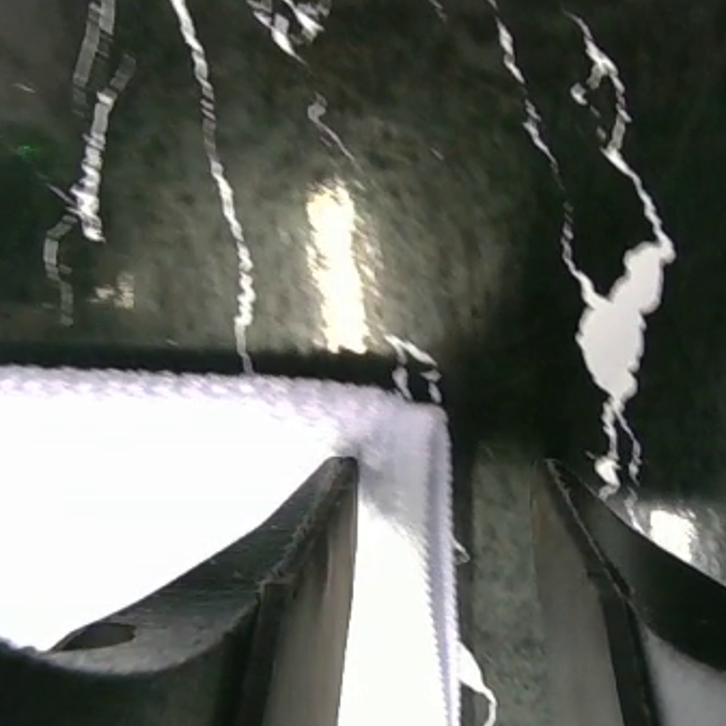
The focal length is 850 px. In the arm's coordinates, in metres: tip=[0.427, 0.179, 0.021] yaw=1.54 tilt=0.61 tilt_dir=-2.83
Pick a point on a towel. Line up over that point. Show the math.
Towel: pixel (9, 500)
Going straight down, the gripper lands at: (453, 461)
Gap right in the image: about -0.095 m
Gap up in the image: about -0.015 m
Image right, in the arm's axes = (cos(yaw), sin(yaw)) = (cos(1.54), sin(1.54)) = (0.031, 1.000)
Image up, in the arm's axes = (-sin(yaw), cos(yaw)) = (-1.000, 0.031)
Move = gap right * image right + gap up * image up = -0.095 * (0.031, 1.000) + (-0.015) * (-1.000, 0.031) = (0.012, -0.095) m
Target = tip + move = (0.427, 0.179) + (0.012, -0.095) = (0.439, 0.084) m
Length of the move = sqrt(0.012^2 + (-0.095)^2) = 0.096 m
Lined up already (within 0.02 m)? 0.096 >= 0.02, so no
